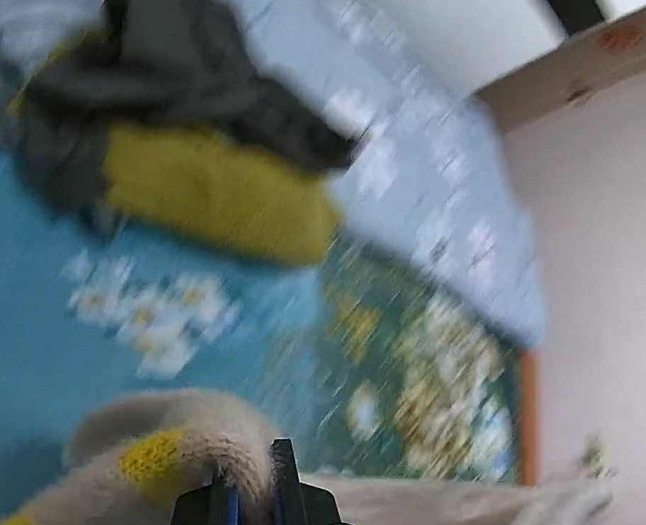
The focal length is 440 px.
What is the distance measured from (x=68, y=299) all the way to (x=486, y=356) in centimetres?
96.7

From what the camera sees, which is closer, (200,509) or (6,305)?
(200,509)

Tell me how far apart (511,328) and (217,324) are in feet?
2.90

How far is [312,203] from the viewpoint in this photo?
0.63 m

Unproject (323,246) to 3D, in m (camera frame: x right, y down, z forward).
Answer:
(0.001, -0.023, 0.655)

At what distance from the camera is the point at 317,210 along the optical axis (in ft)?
2.10

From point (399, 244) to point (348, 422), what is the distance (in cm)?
34.8

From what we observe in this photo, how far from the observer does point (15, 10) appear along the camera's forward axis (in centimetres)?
42.8

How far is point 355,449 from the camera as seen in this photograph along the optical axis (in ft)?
2.09

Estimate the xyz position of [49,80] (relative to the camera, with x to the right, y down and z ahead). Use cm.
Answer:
(-31.4, -24.0, 42.3)

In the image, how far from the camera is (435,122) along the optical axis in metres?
1.22

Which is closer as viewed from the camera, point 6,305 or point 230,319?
point 6,305

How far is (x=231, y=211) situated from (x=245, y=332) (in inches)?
6.30

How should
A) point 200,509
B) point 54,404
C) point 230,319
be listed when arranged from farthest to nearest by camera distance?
point 230,319
point 54,404
point 200,509

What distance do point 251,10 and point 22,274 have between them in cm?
68.9

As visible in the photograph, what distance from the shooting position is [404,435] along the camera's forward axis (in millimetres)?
733

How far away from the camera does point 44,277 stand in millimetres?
401

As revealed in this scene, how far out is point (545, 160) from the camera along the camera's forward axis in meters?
2.59

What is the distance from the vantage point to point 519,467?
1.05m

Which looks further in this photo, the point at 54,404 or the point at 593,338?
the point at 593,338

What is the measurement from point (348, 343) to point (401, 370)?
0.485 ft

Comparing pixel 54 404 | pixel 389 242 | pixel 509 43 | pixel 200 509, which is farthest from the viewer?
pixel 509 43

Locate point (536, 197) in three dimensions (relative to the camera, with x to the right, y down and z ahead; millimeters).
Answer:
(1367, -457, 2534)
